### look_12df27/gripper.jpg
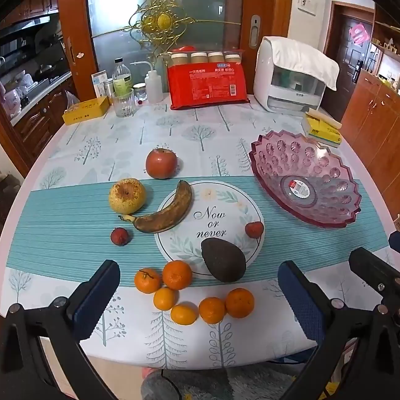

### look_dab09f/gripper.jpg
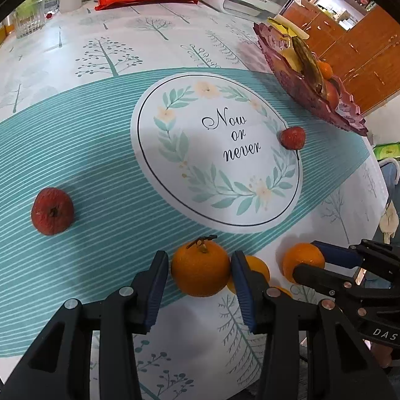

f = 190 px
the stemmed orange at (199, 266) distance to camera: 10.6 cm.
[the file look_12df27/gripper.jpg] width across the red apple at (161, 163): 6.7 cm.
